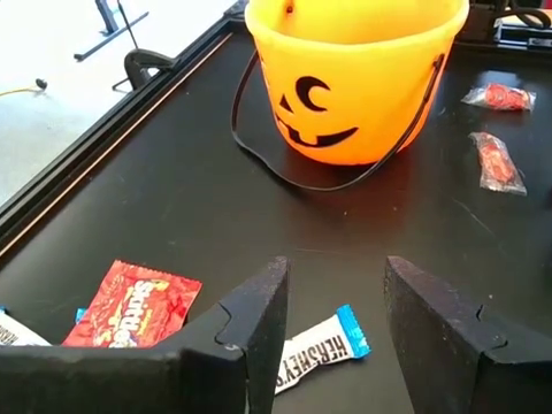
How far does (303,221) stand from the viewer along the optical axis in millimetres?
329

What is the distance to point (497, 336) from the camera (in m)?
0.06

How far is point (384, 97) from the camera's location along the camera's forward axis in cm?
28.1

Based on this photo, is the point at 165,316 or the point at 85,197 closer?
the point at 165,316

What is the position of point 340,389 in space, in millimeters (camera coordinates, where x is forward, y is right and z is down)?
(234, 42, 116)

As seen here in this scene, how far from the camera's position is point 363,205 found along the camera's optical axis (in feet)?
1.09

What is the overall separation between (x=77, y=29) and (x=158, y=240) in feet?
10.44

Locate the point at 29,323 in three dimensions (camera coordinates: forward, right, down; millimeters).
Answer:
(291, -190, 90)

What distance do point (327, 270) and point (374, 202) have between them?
3.25 inches

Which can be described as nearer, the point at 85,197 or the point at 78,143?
the point at 85,197

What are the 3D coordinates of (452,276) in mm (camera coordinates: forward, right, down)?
(277, 134, 53)

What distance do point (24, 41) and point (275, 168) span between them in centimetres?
324.6

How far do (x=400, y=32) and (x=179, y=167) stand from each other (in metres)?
0.26

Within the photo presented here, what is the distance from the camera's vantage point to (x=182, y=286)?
0.29 m

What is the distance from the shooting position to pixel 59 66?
8.165ft

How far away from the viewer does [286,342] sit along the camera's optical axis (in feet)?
0.81

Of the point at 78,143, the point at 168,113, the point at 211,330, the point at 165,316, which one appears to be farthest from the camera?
the point at 168,113

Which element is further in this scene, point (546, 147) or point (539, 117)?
point (539, 117)

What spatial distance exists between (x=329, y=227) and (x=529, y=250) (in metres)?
0.16

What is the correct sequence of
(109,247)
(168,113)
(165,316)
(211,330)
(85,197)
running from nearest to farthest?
(211,330) < (165,316) < (109,247) < (85,197) < (168,113)

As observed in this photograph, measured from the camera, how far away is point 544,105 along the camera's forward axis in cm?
39.7

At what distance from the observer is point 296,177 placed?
36.4 cm

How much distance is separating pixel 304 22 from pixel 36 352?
15.68 inches
